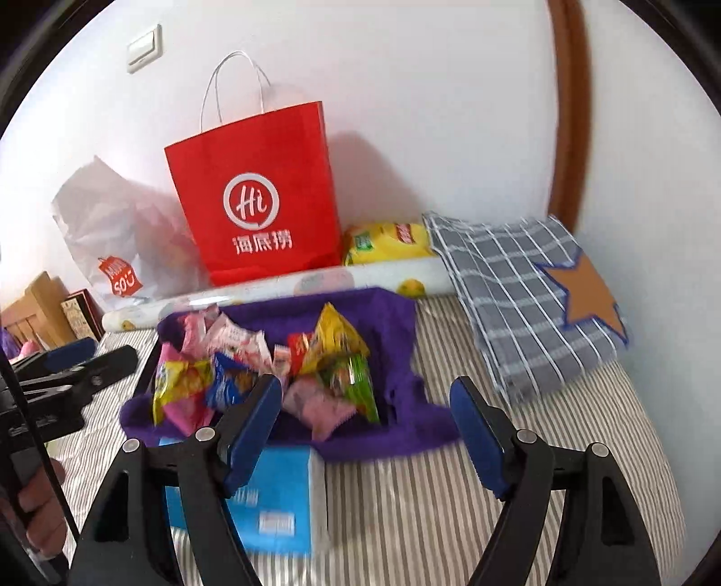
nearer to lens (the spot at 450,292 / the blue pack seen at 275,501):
The blue pack seen at 275,501
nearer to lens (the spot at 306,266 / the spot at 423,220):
The spot at 306,266
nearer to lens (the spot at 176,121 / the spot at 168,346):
The spot at 168,346
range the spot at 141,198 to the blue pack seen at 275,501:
46.2 centimeters
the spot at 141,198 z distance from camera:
31.3 centimeters
